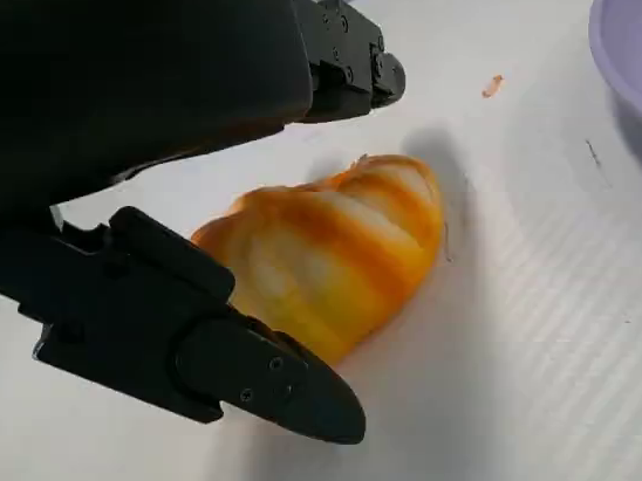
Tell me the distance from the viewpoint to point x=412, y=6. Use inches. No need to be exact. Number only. 12
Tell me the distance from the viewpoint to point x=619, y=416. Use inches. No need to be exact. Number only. 4
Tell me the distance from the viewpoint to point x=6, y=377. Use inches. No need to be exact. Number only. 12
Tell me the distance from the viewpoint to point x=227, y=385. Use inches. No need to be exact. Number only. 4
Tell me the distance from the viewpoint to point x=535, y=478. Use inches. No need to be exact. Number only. 4
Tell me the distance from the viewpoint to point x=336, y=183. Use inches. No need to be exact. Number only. 6
